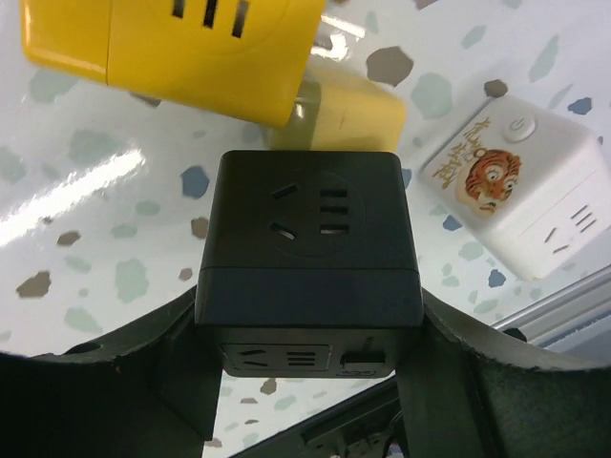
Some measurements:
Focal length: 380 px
[request] Is the yellow plug at (230, 57) leftward or rightward of the gripper?
[reply] left
[request] How far would the fingers have to move in a straight line to touch the white power strip at (522, 176) in mm? Roughly is fine. Leave out the unit.
[reply] 93
